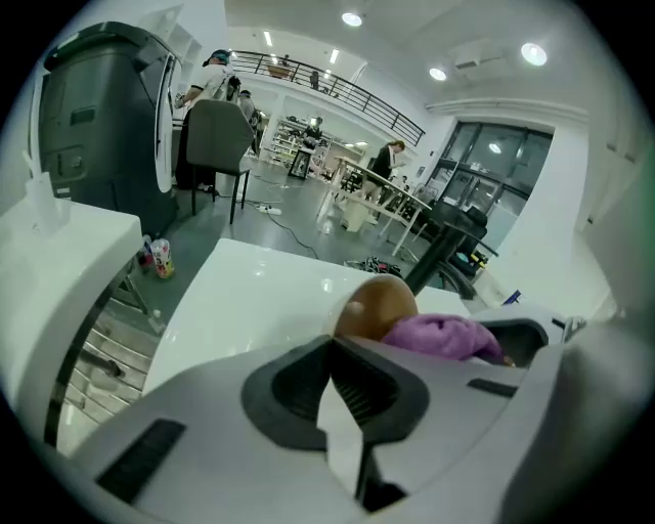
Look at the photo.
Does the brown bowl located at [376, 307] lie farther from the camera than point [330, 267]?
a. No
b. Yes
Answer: a. No
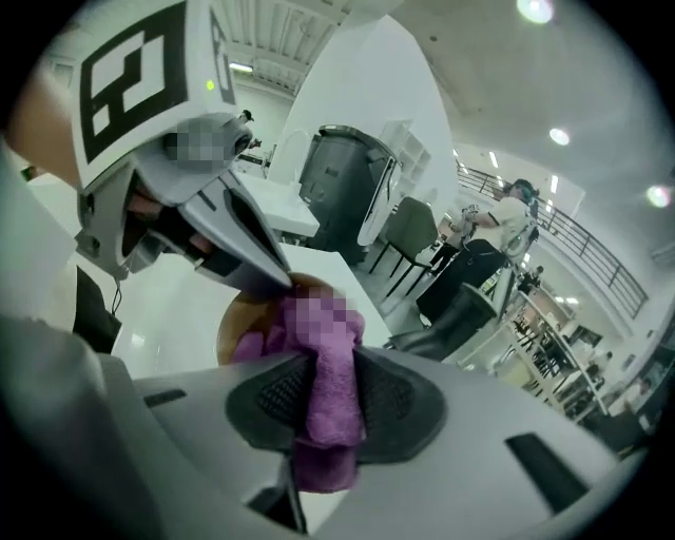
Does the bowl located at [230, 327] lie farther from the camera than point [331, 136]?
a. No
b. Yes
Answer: a. No
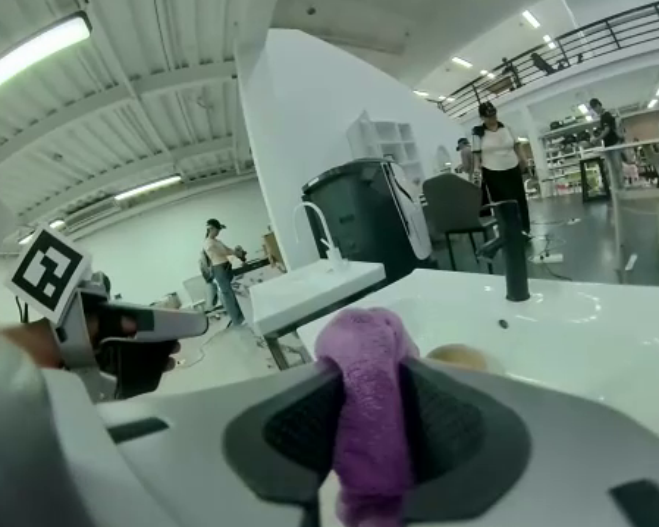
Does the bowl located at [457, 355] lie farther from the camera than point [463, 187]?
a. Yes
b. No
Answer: b. No
